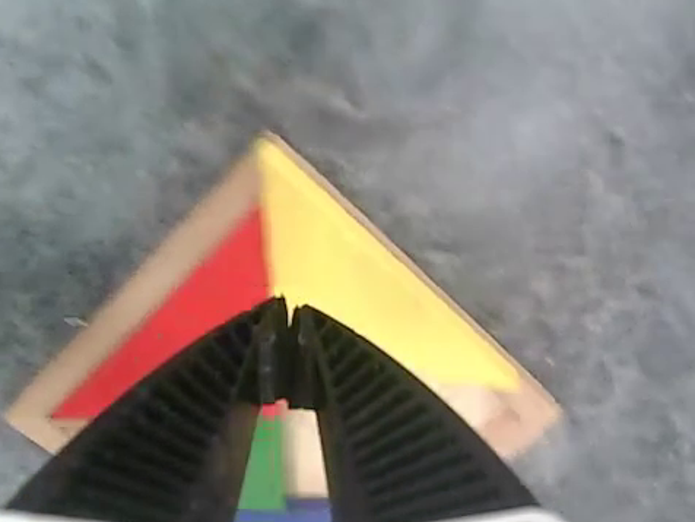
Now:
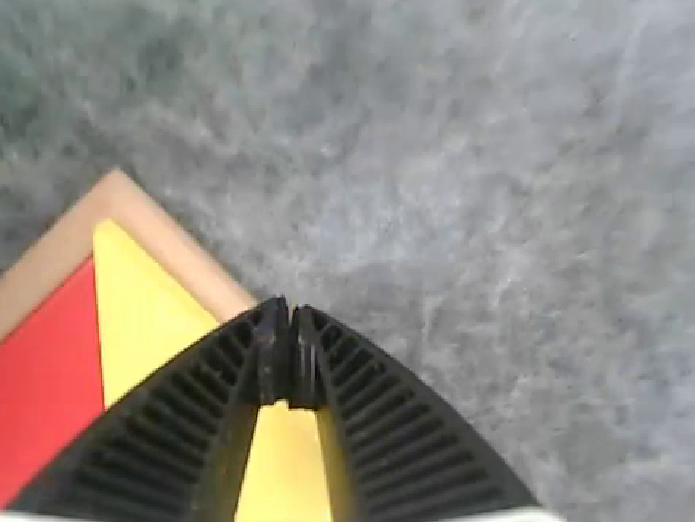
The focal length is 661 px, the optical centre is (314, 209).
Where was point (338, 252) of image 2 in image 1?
[452, 196]
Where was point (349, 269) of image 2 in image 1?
[462, 211]
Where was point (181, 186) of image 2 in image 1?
[324, 145]
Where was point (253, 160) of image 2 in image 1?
[384, 121]
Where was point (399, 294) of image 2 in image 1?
[507, 229]
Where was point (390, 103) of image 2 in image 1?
[502, 68]
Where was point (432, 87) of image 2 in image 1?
[541, 53]
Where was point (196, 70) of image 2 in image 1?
[334, 48]
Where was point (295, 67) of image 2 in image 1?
[419, 41]
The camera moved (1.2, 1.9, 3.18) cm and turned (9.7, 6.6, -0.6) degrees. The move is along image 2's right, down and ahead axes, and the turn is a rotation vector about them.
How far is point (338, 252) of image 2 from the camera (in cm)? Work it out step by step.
Match in image 1: (452, 196)
Lens distortion: small
With the camera's turn undone = (452, 196) rotated by (-9.7, -6.6, 0.6) degrees = (375, 309)
Parallax in y = 309 - 252 = 57 px
Pixels from centre = 309 - 209 = 100 px
Depth = (focal length * move down - pixels from centre * move ahead) / parallax = (661 * 1.9 - 100 * 3.18) / 57 = (1255.9 - 318) / 57 = 937.9 / 57 = 16.5 cm
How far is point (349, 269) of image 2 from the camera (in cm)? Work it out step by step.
Match in image 1: (462, 211)
Lens distortion: small
With the camera's turn undone = (462, 211) rotated by (-9.7, -6.6, 0.6) degrees = (385, 324)
Parallax in y = 324 - 269 = 55 px
Pixels from centre = 324 - 209 = 115 px
Depth = (focal length * move down - pixels from centre * move ahead) / parallax = (661 * 1.9 - 115 * 3.18) / 55 = (1255.9 - 365.7) / 55 = 890.2 / 55 = 16.2 cm
